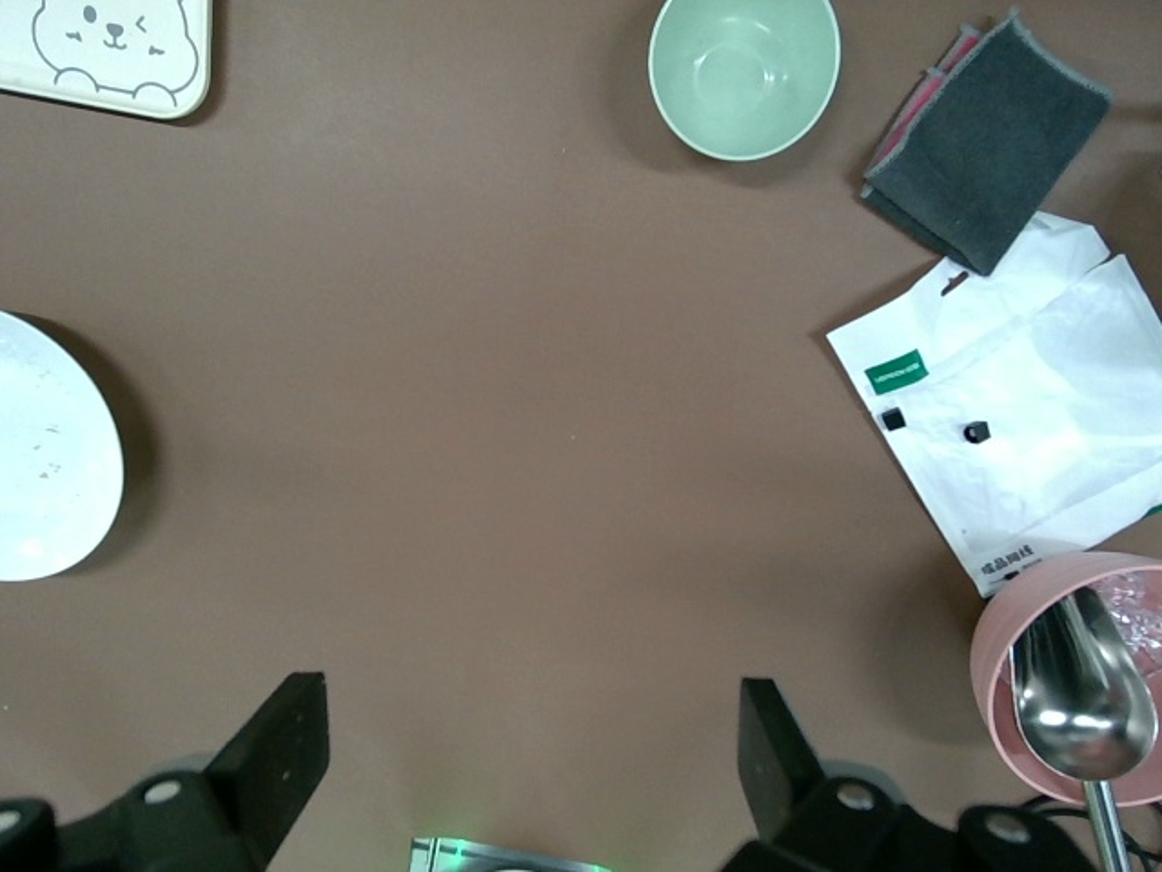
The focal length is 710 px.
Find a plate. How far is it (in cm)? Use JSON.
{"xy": [62, 467], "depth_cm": 57.0}
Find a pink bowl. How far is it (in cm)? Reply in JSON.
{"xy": [1059, 576], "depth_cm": 51.0}
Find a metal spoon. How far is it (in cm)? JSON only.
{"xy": [1086, 716], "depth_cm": 53.2}
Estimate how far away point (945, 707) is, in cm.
61.3
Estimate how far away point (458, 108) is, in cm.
50.2
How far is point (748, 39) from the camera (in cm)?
48.2
